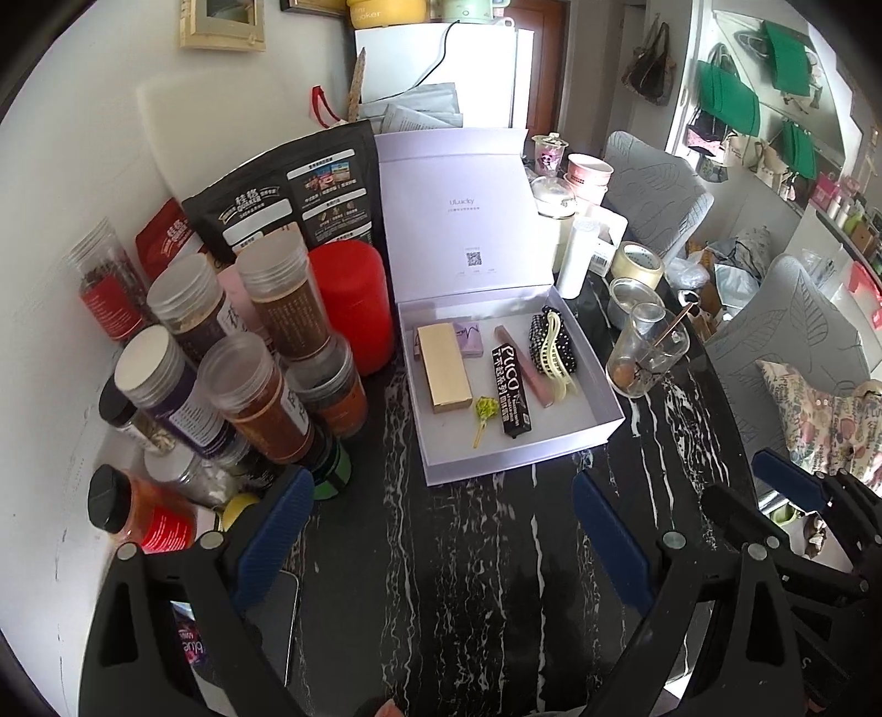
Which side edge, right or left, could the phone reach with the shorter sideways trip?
left

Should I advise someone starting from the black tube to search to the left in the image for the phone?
yes

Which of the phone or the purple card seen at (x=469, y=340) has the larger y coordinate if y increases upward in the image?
the purple card

